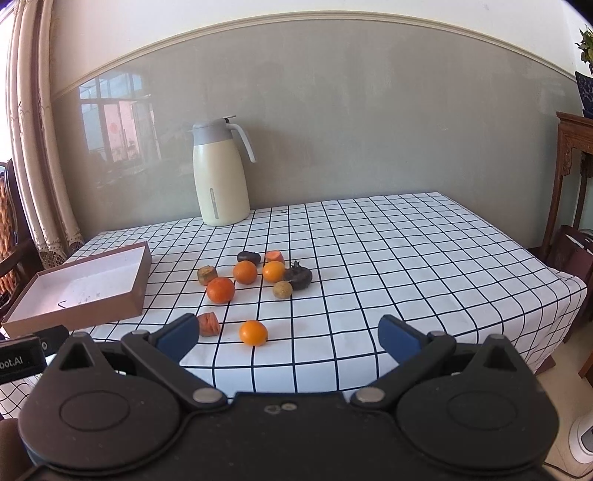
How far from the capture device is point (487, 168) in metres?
0.73

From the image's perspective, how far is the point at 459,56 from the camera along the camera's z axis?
572 millimetres

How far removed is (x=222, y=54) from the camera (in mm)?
594

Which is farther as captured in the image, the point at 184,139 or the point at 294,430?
the point at 184,139

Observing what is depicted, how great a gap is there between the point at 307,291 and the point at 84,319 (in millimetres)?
368

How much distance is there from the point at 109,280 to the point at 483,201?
1.10m

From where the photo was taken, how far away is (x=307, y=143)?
28.03 inches

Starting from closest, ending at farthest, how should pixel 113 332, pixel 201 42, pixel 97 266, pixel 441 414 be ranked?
pixel 441 414 < pixel 113 332 < pixel 97 266 < pixel 201 42

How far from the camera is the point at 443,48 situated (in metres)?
0.57

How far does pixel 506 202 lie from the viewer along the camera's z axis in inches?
30.61

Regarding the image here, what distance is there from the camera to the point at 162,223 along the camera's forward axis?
766 millimetres

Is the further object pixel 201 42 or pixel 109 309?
pixel 201 42

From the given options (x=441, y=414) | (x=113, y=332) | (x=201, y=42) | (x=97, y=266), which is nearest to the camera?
(x=441, y=414)

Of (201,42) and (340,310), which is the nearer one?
(340,310)

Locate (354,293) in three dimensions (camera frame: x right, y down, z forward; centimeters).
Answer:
(9.2, 6.0, 38.8)

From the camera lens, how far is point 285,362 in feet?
0.95

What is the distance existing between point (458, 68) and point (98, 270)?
113.0 cm

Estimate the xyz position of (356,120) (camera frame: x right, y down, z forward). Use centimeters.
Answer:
(17.9, -36.2, 68.3)

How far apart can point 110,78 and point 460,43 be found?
1.09 metres

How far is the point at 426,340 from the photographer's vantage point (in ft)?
0.29

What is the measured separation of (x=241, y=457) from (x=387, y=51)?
0.86 m

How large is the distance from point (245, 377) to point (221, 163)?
49.9cm

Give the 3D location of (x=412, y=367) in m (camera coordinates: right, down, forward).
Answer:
(0.034, 0.033, 0.068)
